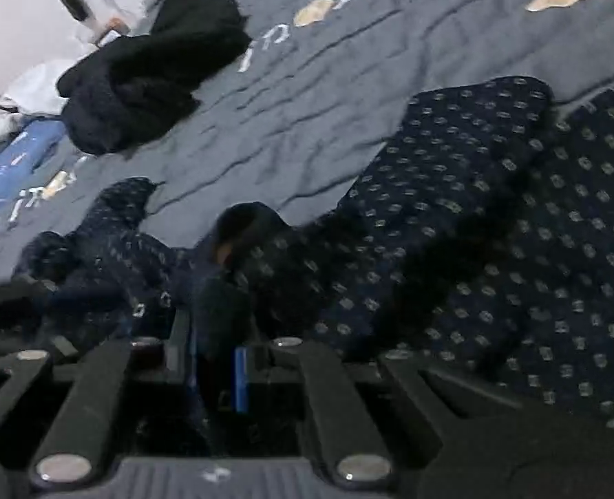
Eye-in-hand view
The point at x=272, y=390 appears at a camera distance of 93 mm.
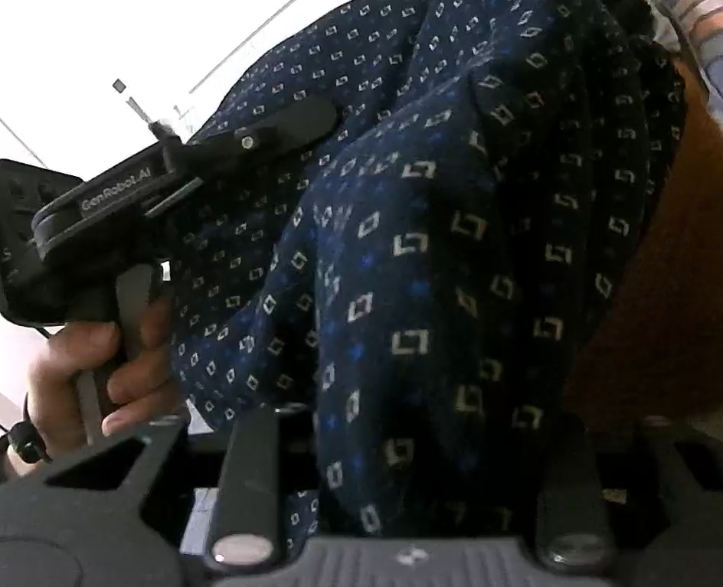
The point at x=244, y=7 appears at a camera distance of 1797 mm.
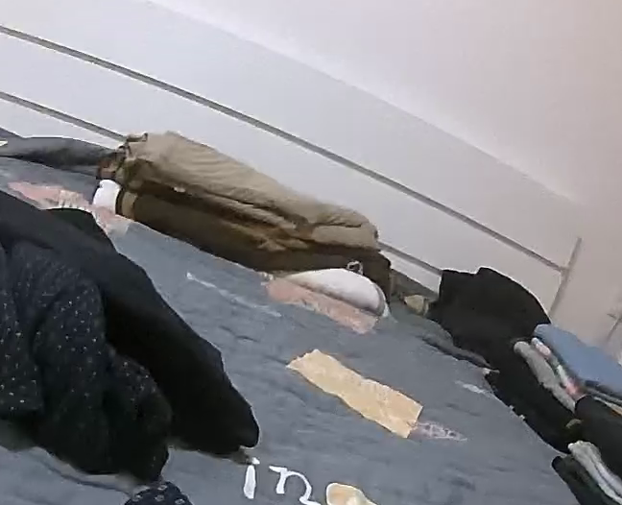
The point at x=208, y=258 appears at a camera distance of 1408 mm.
